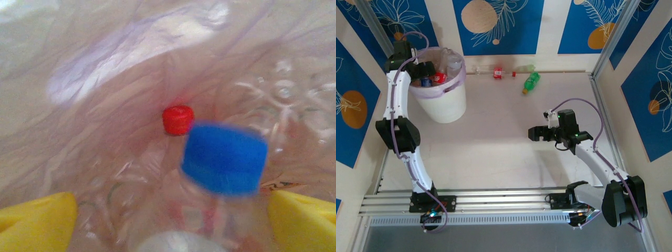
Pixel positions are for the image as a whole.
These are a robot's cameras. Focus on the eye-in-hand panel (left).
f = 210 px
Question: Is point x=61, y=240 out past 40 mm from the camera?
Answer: yes

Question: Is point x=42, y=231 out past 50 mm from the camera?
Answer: yes

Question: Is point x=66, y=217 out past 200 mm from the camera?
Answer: no

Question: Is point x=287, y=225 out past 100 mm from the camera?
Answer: no

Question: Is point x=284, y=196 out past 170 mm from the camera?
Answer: no

